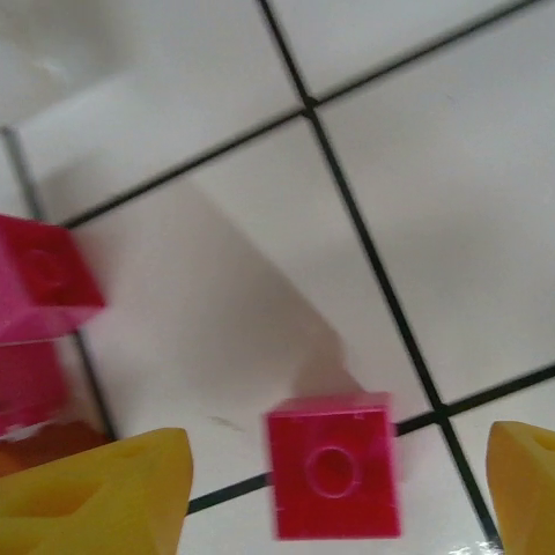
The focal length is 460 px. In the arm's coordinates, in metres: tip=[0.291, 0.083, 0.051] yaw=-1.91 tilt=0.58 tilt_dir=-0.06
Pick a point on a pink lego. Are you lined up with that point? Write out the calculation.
Pink lego: pixel (334, 480)
Where the gripper would land: (350, 429)
Offset right in the image ≈ -0.005 m
Offset up in the image ≈ -0.013 m
Image right, in the arm's axes = (cos(yaw), sin(yaw)) = (cos(-1.91), sin(-1.91)) = (-0.333, -0.943)
Image up, in the arm's axes = (-sin(yaw), cos(yaw)) = (0.943, -0.333)
Move = offset right · image right + offset up · image up = -0.005 · (-0.333, -0.943) + (-0.013) · (0.943, -0.333) = (-0.011, 0.009) m
Goal = tip + move = (0.291, 0.083) + (-0.011, 0.009) = (0.280, 0.092) m
Length of the move = √((-0.011)² + 0.009²) = 0.014 m
Lined up (within 0.02 m)? 0.014 < 0.02, so yes
